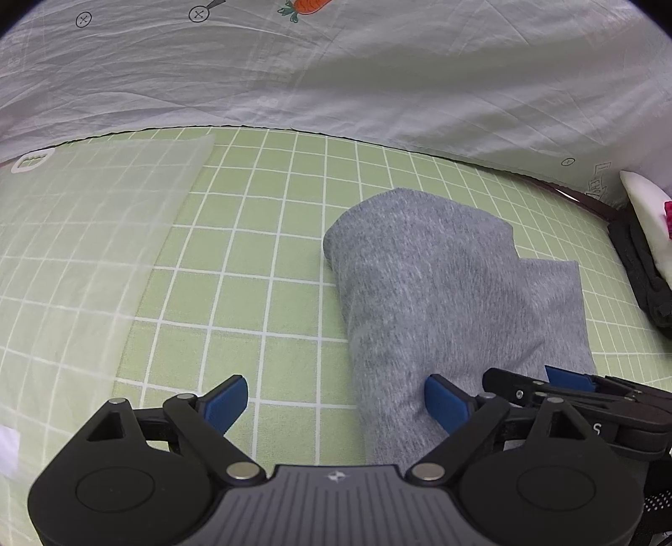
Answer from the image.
Given point (476,86) and point (329,294), return the one closer to the camera. Answer: point (329,294)
If you measured from the camera, how much farther would point (512,75) be than point (177,301) in centimetres? Answer: 7.9 cm
point (263,366) further from lens than point (334,103) Answer: no
Let me know the depth of point (309,271). (Unit: centimetres) Answer: 24.6 cm
Distance, point (177,301) to point (476,86) in centimetres? Answer: 43.9 cm
